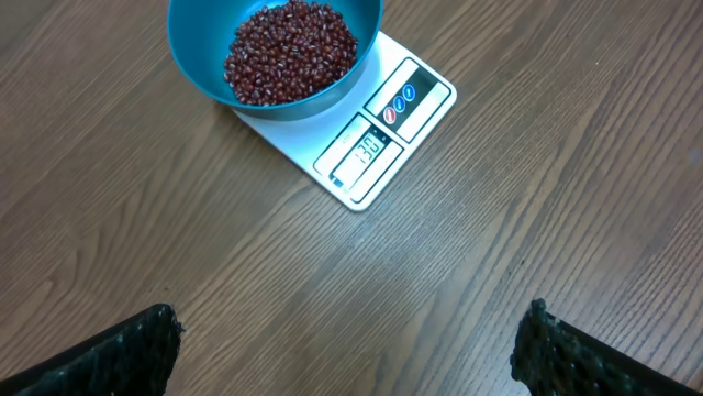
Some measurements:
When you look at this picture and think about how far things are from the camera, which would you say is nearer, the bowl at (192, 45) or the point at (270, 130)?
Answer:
The bowl at (192, 45).
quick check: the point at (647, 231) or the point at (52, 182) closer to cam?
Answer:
The point at (647, 231).
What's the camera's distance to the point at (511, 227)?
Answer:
~32.1 cm.
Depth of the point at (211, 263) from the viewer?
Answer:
~33.5 cm.
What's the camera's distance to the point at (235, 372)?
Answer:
~31.4 cm.
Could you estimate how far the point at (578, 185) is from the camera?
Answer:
~32.4 cm.
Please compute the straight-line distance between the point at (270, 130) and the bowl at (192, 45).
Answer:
~9.3 cm.
